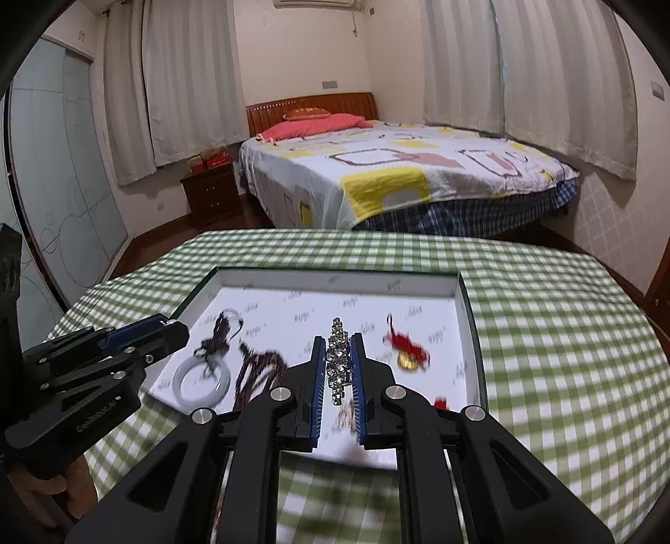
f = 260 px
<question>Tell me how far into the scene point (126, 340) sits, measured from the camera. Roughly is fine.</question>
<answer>12 centimeters</answer>
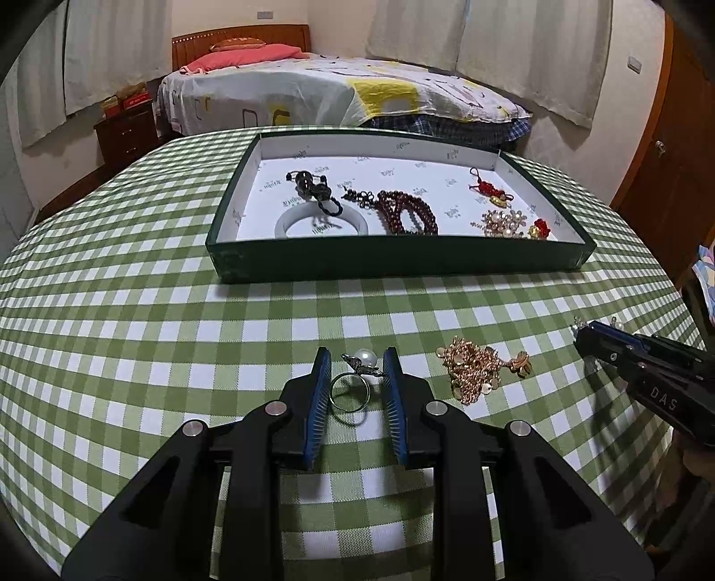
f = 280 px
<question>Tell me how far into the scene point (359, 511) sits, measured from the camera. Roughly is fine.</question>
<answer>9 centimeters</answer>
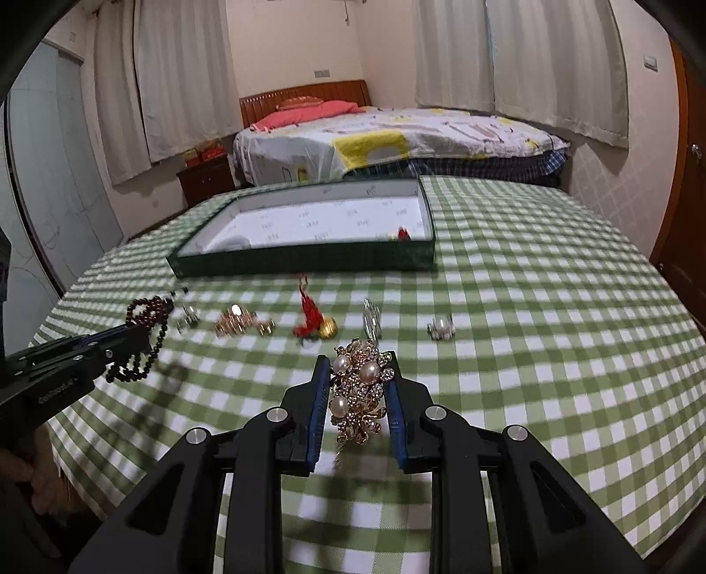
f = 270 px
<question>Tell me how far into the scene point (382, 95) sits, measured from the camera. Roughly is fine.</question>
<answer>222 centimeters</answer>
